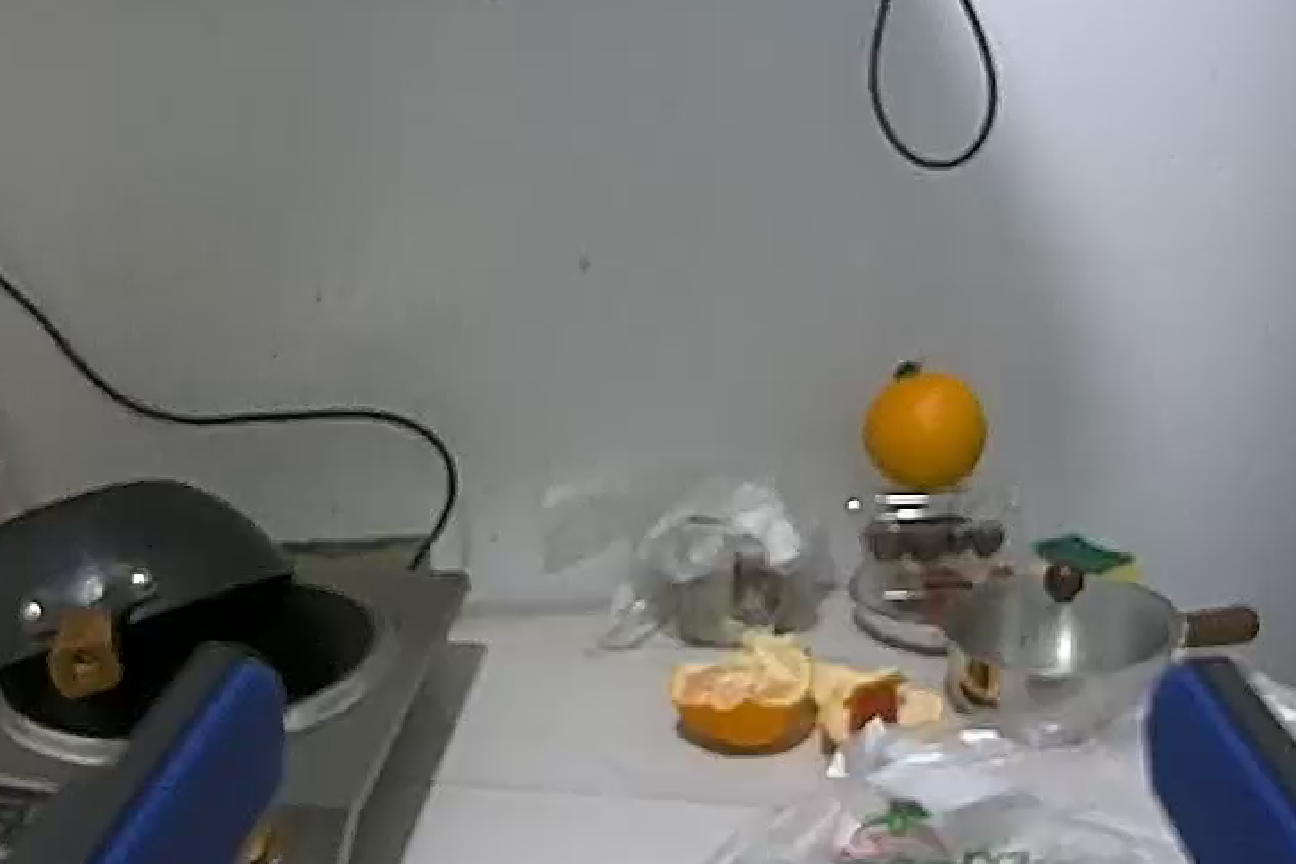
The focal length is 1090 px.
Is the induction cooker supposed to come closer to the camera or go farther from the camera to get to the crumpled bag at (715,569)?
Answer: Farther
which direction does the whole orange at (924,426) need to be dragged to reach the crumpled bag at (715,569), right or left?
Answer: Left
The black wok doesn't move. Which way, right or left, does the crumpled bag at (715,569) need to travel in the image to reach it?
Answer: Left
To drag the crumpled bag at (715,569) across to the whole orange at (924,426), does it go up or down in the image?
Answer: Up
The small steel pot at (1061,640): which way does the black wok have to move to get there, right or left?
Answer: Right
